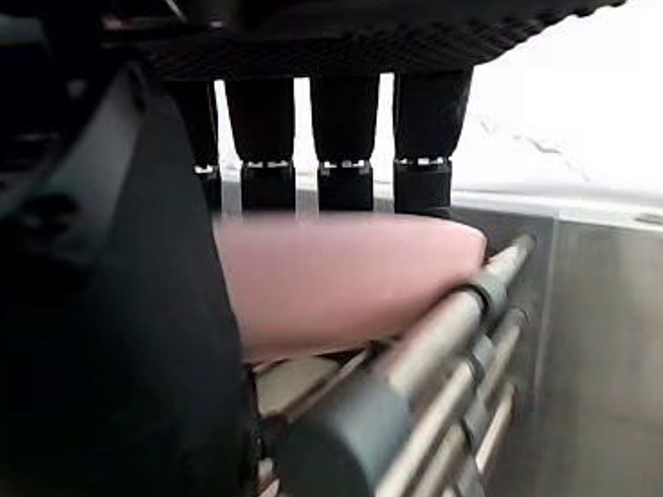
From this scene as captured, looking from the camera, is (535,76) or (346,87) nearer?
(346,87)

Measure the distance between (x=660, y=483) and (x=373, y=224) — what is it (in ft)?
0.645

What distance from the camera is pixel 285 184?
0.143 m

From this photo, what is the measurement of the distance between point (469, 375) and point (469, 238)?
31 millimetres

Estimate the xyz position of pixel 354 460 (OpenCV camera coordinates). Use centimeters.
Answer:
(0.3, 2.5, 6.6)

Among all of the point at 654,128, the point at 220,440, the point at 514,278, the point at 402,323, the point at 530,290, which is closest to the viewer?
the point at 220,440

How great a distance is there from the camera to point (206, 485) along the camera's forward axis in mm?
68

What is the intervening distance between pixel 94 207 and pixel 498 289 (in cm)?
9.4

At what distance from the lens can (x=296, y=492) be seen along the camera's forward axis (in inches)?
2.51

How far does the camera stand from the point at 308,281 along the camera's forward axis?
0.316 ft

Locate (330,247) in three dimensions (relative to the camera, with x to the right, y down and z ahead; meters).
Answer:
(0.000, 0.000, 0.102)

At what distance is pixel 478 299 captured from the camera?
11.3 cm

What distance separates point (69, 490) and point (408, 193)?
10.7cm

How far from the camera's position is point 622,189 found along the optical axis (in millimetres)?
351

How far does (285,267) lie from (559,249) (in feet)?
0.569

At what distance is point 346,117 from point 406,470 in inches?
3.22

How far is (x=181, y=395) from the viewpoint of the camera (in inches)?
2.41

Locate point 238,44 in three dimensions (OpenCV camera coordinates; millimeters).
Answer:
(-12, -27, 70)

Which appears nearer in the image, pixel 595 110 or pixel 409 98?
pixel 409 98

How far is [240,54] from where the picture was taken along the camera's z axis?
0.246 ft

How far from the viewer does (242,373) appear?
7.7 cm

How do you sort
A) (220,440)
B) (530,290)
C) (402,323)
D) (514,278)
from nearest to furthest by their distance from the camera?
(220,440), (402,323), (514,278), (530,290)

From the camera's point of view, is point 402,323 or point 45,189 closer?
point 45,189
